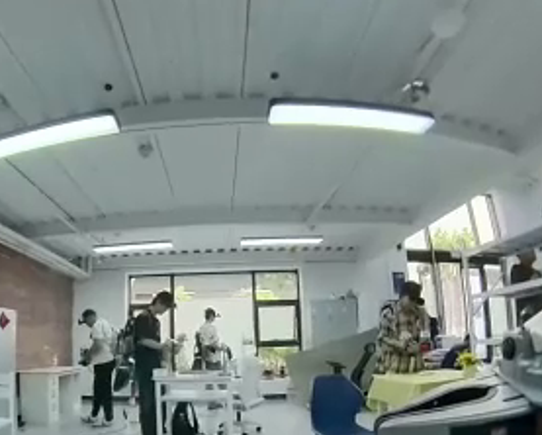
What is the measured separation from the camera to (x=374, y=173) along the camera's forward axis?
347.5 cm

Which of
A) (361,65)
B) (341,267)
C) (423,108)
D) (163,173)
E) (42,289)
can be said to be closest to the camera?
(361,65)

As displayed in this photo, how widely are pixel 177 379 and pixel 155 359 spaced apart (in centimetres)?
38.2

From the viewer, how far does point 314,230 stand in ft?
16.286

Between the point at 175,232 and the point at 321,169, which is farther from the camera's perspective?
the point at 175,232

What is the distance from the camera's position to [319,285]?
568.8cm

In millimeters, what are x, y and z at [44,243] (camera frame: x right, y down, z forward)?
(-3666, 205, 3999)

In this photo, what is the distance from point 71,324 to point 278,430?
4251mm

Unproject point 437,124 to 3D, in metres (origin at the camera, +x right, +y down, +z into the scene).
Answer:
(1.403, -0.836, 2.553)

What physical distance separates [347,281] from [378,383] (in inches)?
141.26

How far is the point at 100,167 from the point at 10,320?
6.342ft

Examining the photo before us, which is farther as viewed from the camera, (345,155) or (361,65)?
(345,155)

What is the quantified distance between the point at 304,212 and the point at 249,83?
2.224m

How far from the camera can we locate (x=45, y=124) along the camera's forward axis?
1632 millimetres

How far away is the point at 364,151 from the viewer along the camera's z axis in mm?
3100

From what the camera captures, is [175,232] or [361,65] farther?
[175,232]

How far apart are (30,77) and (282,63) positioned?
1.695 m

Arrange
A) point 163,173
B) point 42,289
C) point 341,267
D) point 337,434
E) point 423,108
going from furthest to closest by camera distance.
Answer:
point 341,267 → point 42,289 → point 163,173 → point 423,108 → point 337,434

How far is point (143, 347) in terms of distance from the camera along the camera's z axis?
2501 millimetres

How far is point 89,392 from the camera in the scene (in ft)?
13.301

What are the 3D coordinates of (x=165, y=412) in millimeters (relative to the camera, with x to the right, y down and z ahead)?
(-1055, 2003, 2467)

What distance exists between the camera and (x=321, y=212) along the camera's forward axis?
4.236m

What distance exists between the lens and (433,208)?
4.120 meters
